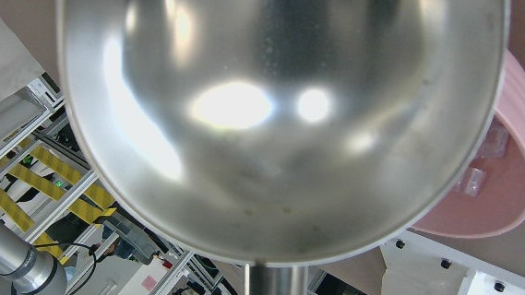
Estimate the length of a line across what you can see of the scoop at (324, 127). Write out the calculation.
Actual span ~ 12.5 cm
Opposite edges: (73, 127), (485, 127)
Span in pixels = 485 - 73 = 412 px
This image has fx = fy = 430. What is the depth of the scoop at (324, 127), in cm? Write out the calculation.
Depth = focal length * actual span / span in pixels = 430 * 12.5 / 412 = 13.0 cm
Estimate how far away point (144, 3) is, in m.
0.134
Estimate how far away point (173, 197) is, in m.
0.128
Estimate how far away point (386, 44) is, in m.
0.133
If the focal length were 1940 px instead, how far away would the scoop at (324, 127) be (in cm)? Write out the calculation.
Depth = focal length * actual span / span in pixels = 1940 * 12.5 / 412 = 58.9 cm
